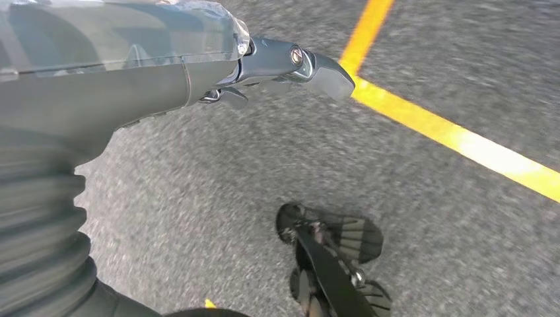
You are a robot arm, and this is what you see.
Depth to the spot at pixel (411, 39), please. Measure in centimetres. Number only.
27.1
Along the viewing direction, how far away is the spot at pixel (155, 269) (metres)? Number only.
0.532
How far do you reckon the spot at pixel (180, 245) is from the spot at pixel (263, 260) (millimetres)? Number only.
164
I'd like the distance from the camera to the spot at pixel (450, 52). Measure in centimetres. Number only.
25.9
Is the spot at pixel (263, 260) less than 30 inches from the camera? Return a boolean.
True
